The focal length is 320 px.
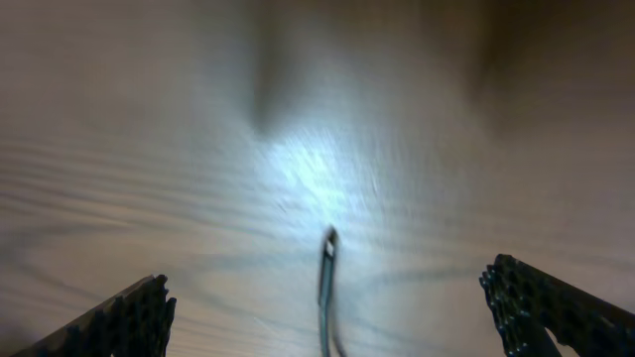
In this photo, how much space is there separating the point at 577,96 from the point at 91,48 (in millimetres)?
184

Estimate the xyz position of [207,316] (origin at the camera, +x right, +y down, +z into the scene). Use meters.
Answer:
(-0.069, 0.090, 0.207)

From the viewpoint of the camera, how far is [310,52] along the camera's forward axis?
11.7 cm

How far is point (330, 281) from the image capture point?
17.6 cm

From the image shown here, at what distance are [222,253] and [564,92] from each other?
168mm

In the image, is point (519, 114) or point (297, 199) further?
point (297, 199)

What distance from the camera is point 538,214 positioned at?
0.14m

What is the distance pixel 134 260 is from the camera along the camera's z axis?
186 mm

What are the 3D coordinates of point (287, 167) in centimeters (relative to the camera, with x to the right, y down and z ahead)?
(-1.2, -0.4, 14.2)

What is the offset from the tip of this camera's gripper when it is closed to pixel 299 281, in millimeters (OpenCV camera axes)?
(-8, 23, 84)

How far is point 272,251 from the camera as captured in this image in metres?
0.17

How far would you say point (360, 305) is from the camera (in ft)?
0.60

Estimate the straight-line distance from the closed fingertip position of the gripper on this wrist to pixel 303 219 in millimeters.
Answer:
63

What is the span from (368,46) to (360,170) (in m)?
0.05

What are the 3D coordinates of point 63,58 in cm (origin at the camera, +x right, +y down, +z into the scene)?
(-10.0, -4.8, 12.8)

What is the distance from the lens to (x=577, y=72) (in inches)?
4.38

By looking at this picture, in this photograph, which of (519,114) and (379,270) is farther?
(379,270)

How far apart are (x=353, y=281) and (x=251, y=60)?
12.2 cm

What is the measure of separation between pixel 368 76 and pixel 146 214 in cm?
13.0

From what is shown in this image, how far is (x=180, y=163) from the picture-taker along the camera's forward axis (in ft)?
0.48

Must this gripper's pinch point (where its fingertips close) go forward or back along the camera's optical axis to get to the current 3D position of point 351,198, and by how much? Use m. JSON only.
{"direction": "forward", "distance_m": 0.053}

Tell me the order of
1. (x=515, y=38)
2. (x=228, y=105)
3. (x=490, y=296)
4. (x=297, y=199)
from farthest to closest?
(x=297, y=199), (x=228, y=105), (x=515, y=38), (x=490, y=296)

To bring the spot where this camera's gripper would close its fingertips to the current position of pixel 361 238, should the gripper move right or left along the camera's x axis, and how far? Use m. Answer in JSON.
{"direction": "right", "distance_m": 0.023}

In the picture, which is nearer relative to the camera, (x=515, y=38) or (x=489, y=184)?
(x=515, y=38)

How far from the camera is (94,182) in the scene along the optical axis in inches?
6.25

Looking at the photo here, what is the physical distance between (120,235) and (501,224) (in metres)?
0.20

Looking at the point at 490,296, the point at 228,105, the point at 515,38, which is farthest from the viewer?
the point at 228,105
